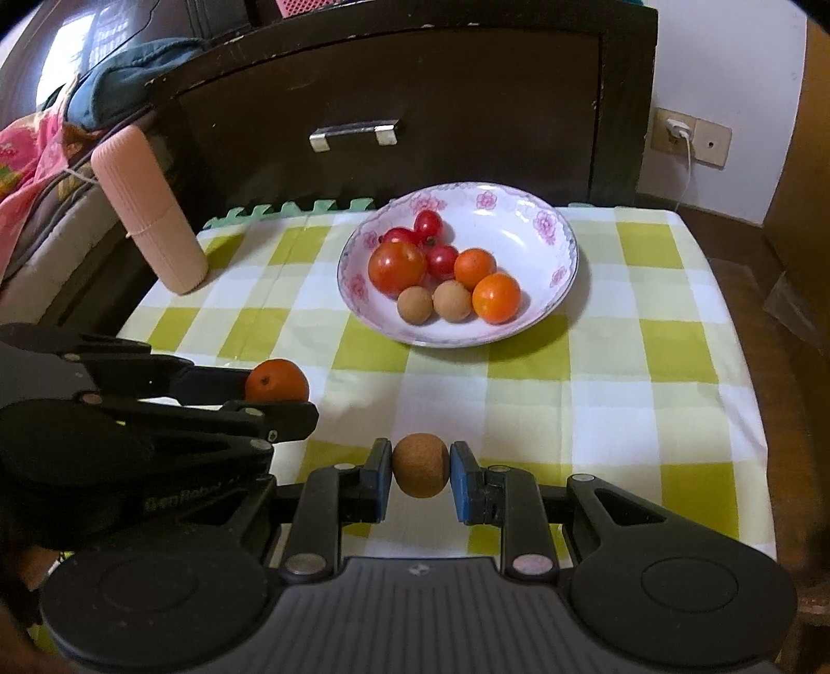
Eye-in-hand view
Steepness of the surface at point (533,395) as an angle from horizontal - 0 deg
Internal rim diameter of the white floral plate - 0.176 metres
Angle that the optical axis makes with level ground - 52 deg
